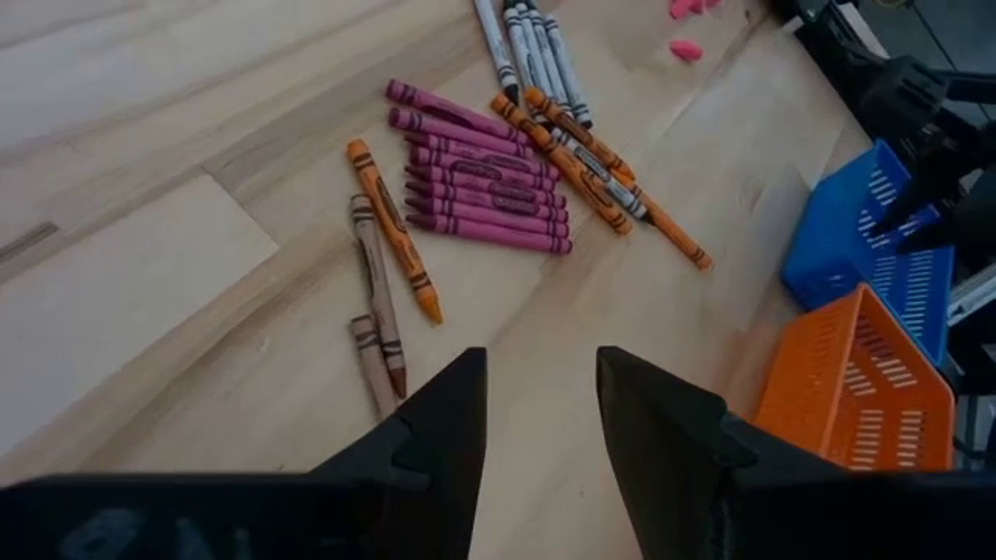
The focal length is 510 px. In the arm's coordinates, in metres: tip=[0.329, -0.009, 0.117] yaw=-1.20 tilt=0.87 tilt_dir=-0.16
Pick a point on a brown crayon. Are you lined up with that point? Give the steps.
Brown crayon: at (382, 308)
Going straight down, the gripper lands at: (373, 423)
Gap right in the picture: about -0.003 m
Gap up in the picture: about 0.048 m
Picture right, in the arm's axes = (cos(yaw), sin(yaw)) = (cos(-1.20), sin(-1.20)) = (0.362, -0.932)
Picture up, in the arm's axes = (-sin(yaw), cos(yaw)) = (0.932, 0.362)
Move = gap right * picture right + gap up * picture up = -0.003 * (0.362, -0.932) + 0.048 * (0.932, 0.362) = (0.044, 0.020) m
New position = tip + move = (0.329, -0.009) + (0.044, 0.020) = (0.373, 0.011) m
Length of the move = sqrt(0.044^2 + 0.020^2) = 0.048 m
Lined up (within 0.02 m)? 0.048 >= 0.02, so no
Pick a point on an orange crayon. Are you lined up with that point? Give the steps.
Orange crayon: at (589, 185)
Going straight down, the gripper lands at: (373, 423)
Gap right in the picture: about 0.109 m
Gap up in the picture: about 0.140 m
Picture right, in the arm's axes = (cos(yaw), sin(yaw)) = (cos(-1.20), sin(-1.20)) = (0.362, -0.932)
Picture up, in the arm's axes = (-sin(yaw), cos(yaw)) = (0.932, 0.362)
Move = gap right * picture right + gap up * picture up = 0.109 * (0.362, -0.932) + 0.140 * (0.932, 0.362) = (0.170, -0.051) m
New position = tip + move = (0.329, -0.009) + (0.170, -0.051) = (0.499, -0.060) m
Length of the move = sqrt(0.170^2 + (-0.051)^2) = 0.177 m
Lined up (within 0.02 m)? 0.177 >= 0.02, so no
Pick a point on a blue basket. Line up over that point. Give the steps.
Blue basket: at (838, 257)
Going straight down, the gripper lands at: (373, 423)
Gap right in the picture: about 0.285 m
Gap up in the picture: about 0.118 m
Picture right, in the arm's axes = (cos(yaw), sin(yaw)) = (cos(-1.20), sin(-1.20)) = (0.362, -0.932)
Picture up, in the arm's axes = (-sin(yaw), cos(yaw)) = (0.932, 0.362)
Move = gap right * picture right + gap up * picture up = 0.285 * (0.362, -0.932) + 0.118 * (0.932, 0.362) = (0.213, -0.223) m
New position = tip + move = (0.329, -0.009) + (0.213, -0.223) = (0.542, -0.232) m
Length of the move = sqrt(0.213^2 + (-0.223)^2) = 0.308 m
Lined up before moving (within 0.02 m)? 0.308 >= 0.02, so no
